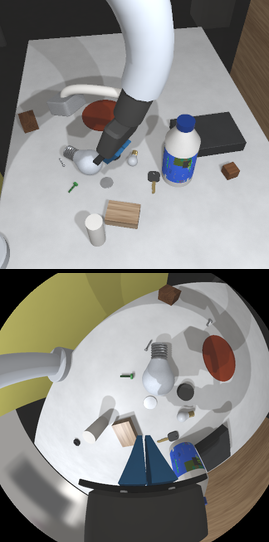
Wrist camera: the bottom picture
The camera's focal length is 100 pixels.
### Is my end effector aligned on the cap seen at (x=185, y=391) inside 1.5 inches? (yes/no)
No.

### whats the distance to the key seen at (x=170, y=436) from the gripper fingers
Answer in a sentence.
From the fingertips, the distance to the key seen at (x=170, y=436) comes to 4.8 inches.

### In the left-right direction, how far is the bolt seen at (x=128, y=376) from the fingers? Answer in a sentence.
With respect to the gripper tips, the lateral displacement of the bolt seen at (x=128, y=376) is 0.8 inches left.

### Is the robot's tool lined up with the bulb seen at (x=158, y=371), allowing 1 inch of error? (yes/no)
No.

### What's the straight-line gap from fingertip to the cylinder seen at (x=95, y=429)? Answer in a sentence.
The distance from the fingertips to the cylinder seen at (x=95, y=429) is 3.8 inches.

